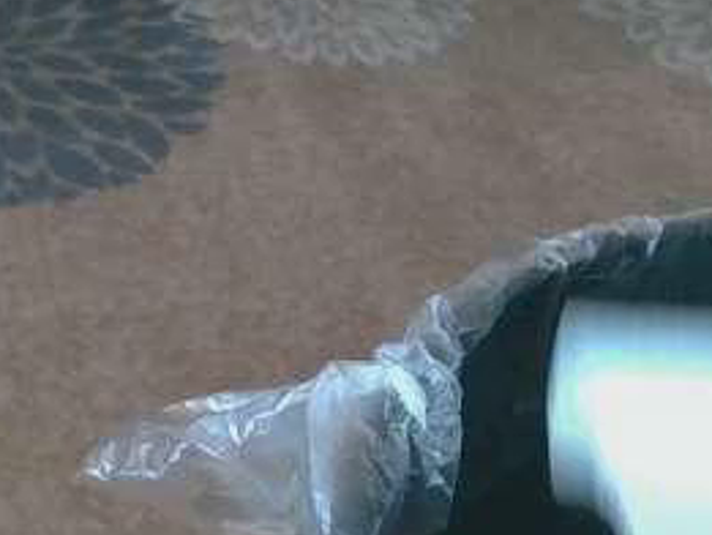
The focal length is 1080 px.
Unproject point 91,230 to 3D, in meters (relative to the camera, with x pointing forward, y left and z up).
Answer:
(0.732, 0.182, 0.025)

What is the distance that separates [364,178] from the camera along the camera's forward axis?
0.83 meters

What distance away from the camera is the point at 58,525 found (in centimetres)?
56.5

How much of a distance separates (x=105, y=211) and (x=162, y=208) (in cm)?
4.1

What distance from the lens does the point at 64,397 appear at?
62.6 cm

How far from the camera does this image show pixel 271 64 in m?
0.92

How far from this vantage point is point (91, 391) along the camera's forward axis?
63.3 cm

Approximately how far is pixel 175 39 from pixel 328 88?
13.7 cm

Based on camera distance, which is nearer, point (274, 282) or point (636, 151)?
point (274, 282)

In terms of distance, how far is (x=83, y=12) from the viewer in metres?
0.92

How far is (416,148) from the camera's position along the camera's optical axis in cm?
87.7

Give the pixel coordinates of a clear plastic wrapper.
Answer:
(279, 440)

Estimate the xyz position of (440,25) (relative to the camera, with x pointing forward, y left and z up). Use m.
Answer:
(1.024, -0.077, 0.224)

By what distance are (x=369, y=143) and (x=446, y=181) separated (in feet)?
0.23

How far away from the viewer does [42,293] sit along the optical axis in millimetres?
681

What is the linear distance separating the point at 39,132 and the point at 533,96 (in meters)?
0.43
